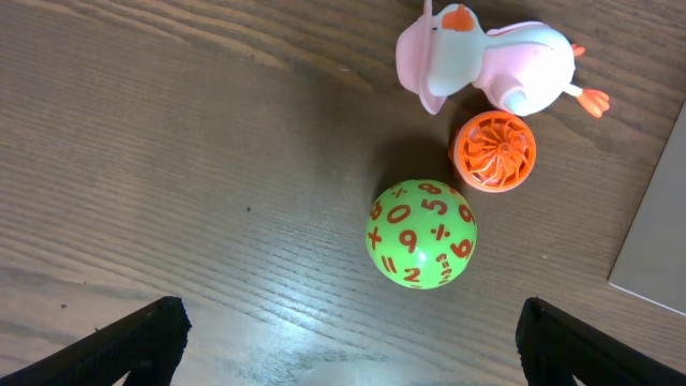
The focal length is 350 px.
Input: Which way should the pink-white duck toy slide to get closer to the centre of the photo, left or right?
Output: left
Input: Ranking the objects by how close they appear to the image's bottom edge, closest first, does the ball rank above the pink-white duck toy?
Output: yes
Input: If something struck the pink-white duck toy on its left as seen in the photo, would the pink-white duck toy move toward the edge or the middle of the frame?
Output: the edge
